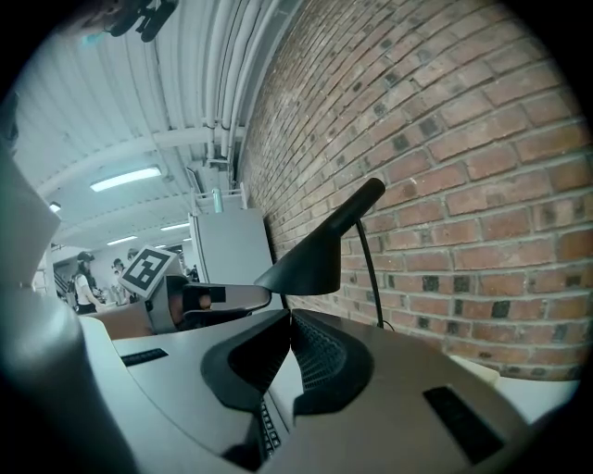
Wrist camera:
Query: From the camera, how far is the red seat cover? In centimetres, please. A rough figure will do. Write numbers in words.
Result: Not visible
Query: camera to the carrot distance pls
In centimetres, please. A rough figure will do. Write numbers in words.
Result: No carrot in this image
